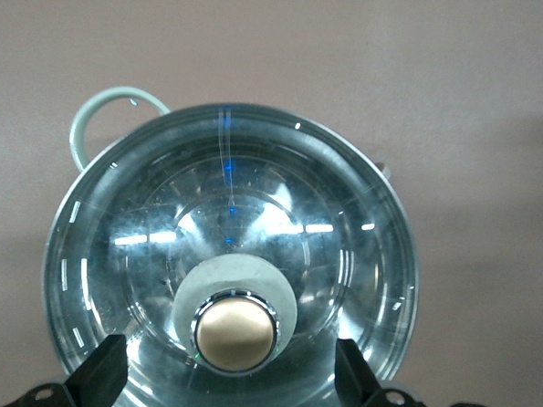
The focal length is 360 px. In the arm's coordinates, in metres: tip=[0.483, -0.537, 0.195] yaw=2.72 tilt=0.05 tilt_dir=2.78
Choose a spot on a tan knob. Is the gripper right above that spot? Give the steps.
Tan knob: at (235, 328)
Spot straight below the gripper: (231, 350)
Gap right in the picture ≈ 0.002 m
Gap up in the picture ≈ 0.011 m
Picture right, in the arm's axes = (cos(yaw), sin(yaw)) = (cos(2.72), sin(2.72)) = (-0.912, 0.409)
Picture up, in the arm's axes = (-sin(yaw), cos(yaw)) = (-0.409, -0.912)
Move = gap right × picture right + gap up × picture up = 0.002 × (-0.912, 0.409) + 0.011 × (-0.409, -0.912) = (-0.006, -0.009) m
Target = tip + move = (0.483, -0.537) + (-0.006, -0.009) = (0.477, -0.546) m
Distance to move = √((-0.006)² + (-0.009)²) = 0.011 m
Lined up (within 0.02 m)? 0.011 < 0.02, so yes
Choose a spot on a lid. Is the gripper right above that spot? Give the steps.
Lid: at (297, 228)
Spot straight below the gripper: (231, 350)
Gap right in the picture ≈ 0.044 m
Gap up in the picture ≈ 0.051 m
Picture right, in the arm's axes = (cos(yaw), sin(yaw)) = (cos(2.72), sin(2.72)) = (-0.912, 0.409)
Picture up, in the arm's axes = (-sin(yaw), cos(yaw)) = (-0.409, -0.912)
Move = gap right × picture right + gap up × picture up = 0.044 × (-0.912, 0.409) + 0.051 × (-0.409, -0.912) = (-0.061, -0.029) m
Target = tip + move = (0.483, -0.537) + (-0.061, -0.029) = (0.422, -0.566) m
Distance to move = √((-0.061)² + (-0.029)²) = 0.068 m
Lined up (within 0.02 m)? 0.068 ≥ 0.02, so no
